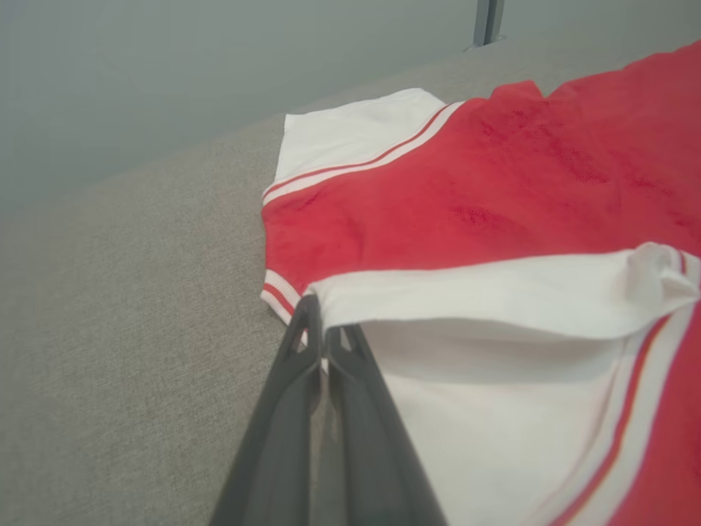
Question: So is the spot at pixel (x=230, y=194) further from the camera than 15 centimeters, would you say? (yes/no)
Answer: Yes

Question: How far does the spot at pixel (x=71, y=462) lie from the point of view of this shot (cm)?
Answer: ~13.4 centimeters

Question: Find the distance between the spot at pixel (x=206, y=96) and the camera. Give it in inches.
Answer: ~21.5 inches

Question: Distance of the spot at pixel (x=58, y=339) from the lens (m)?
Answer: ~0.174 meters

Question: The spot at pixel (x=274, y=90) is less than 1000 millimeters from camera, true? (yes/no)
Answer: Yes

